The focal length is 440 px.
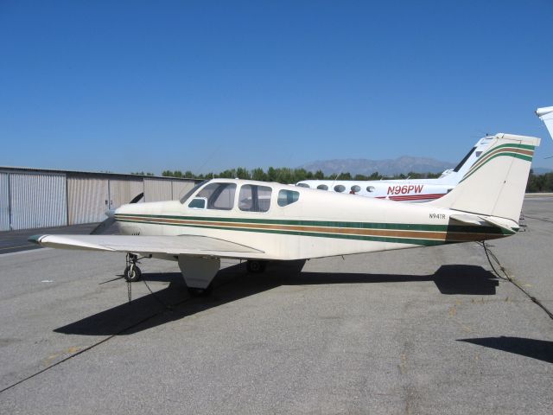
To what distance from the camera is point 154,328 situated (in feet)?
19.3

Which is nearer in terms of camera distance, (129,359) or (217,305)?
(129,359)

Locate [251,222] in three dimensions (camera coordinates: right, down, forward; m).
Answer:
(-0.46, 0.27, 8.08)

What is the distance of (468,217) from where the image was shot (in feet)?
24.3

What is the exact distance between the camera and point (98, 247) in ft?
18.2

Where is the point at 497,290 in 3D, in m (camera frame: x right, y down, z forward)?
(3.80, 1.42, 7.66)

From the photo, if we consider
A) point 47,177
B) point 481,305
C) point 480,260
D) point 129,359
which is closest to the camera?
point 129,359

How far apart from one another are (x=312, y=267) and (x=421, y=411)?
6771 mm

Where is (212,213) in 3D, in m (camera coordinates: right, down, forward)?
(-1.19, 0.12, 8.25)

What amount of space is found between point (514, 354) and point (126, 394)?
391 centimetres

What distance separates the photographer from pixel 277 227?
26.3ft

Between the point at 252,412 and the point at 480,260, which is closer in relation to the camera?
the point at 252,412

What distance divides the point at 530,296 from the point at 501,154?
7.76ft

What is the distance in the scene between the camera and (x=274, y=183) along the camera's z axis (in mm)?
8297

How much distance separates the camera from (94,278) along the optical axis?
30.3ft

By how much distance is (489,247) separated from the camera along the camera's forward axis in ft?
43.6

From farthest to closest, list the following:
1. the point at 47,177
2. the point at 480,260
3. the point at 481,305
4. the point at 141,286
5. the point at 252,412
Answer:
1. the point at 47,177
2. the point at 480,260
3. the point at 141,286
4. the point at 481,305
5. the point at 252,412

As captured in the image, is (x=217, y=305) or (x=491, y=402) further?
(x=217, y=305)

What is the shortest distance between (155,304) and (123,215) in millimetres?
2494

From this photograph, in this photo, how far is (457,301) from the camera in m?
6.90

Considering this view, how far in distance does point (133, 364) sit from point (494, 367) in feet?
11.9

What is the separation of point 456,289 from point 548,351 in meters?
3.04

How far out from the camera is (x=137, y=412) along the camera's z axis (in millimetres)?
3611
